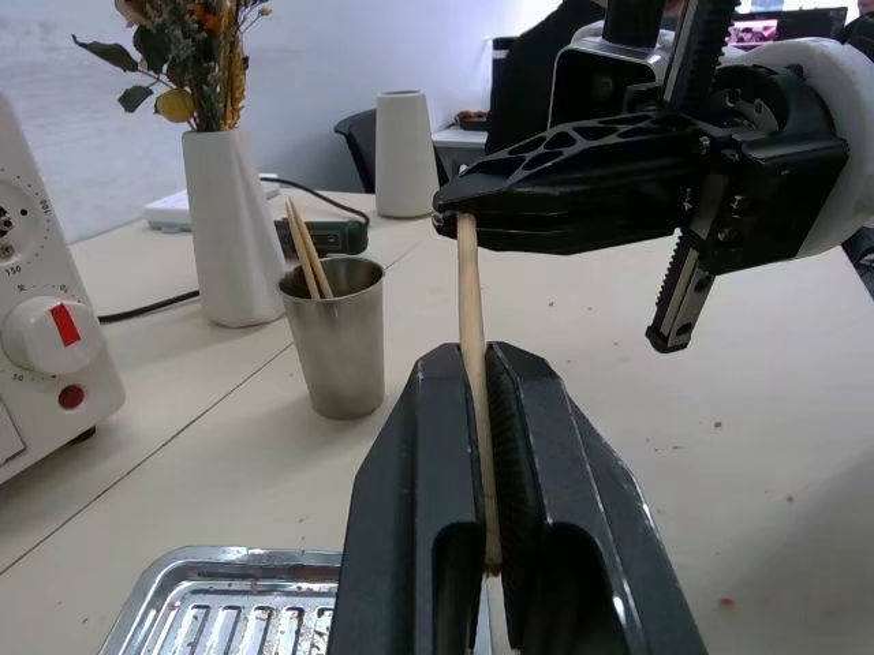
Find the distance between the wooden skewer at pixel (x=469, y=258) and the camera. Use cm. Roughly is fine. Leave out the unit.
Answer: 13
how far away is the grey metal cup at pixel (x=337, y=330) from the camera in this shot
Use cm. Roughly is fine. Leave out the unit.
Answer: 31
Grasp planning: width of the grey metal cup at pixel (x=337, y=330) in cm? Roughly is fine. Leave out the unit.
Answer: 5
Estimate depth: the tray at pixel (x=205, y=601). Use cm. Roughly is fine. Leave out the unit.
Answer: 22
